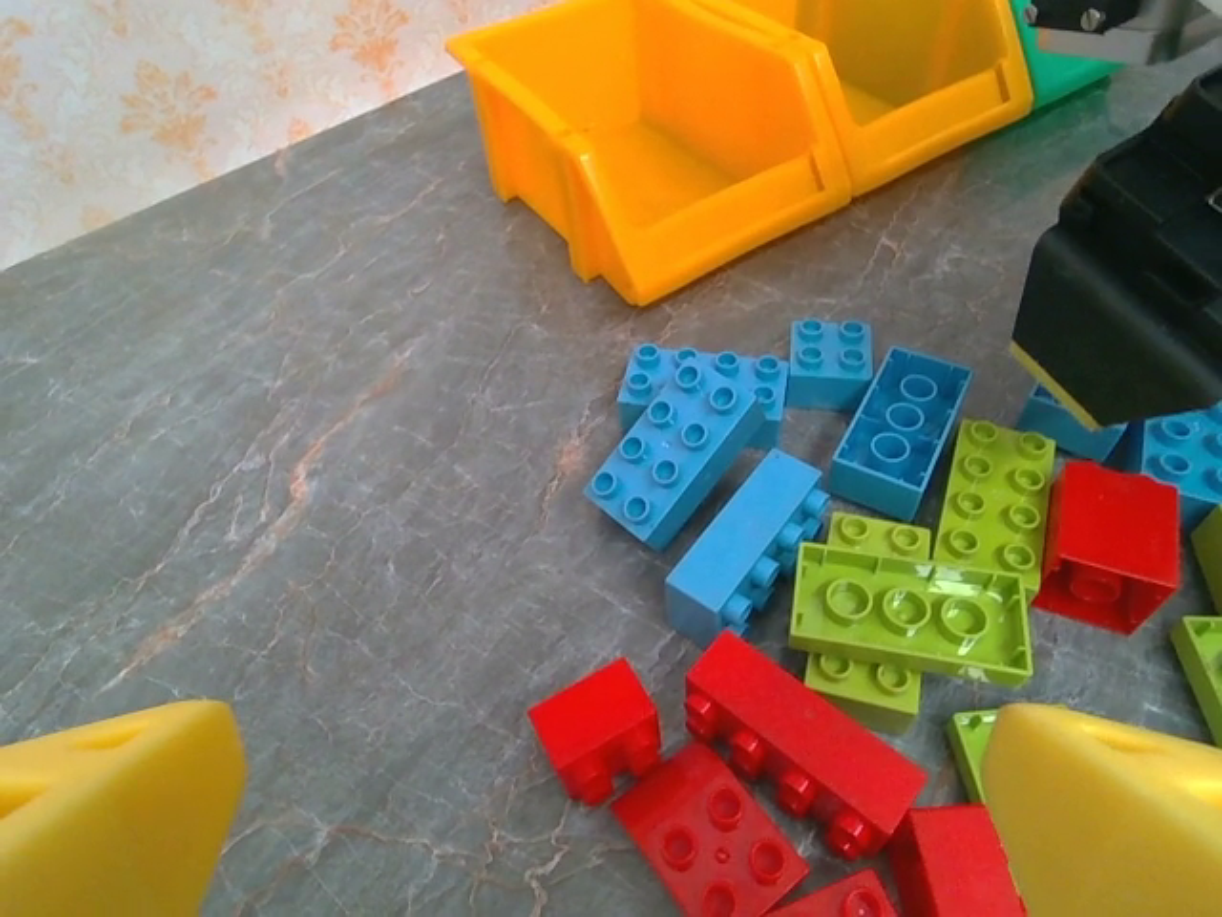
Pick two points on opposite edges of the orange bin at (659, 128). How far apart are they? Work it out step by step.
Physical span ≈ 17.9 cm
Edge pixels: (495, 189), (825, 81)
Span in pixels = sqrt((825 - 495)^2 + (189 - 81)^2) = 347 px
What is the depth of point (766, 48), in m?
0.34
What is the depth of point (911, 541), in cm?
24.2
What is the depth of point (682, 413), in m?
0.27
